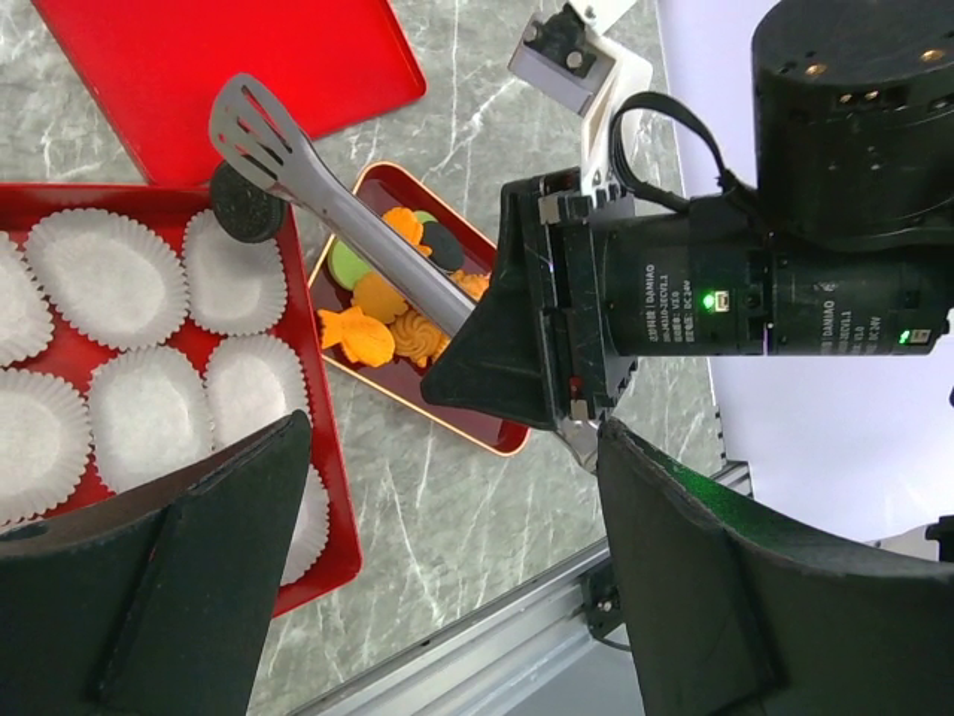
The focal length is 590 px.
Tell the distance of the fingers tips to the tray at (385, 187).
360 mm
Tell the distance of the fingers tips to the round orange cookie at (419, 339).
307 mm
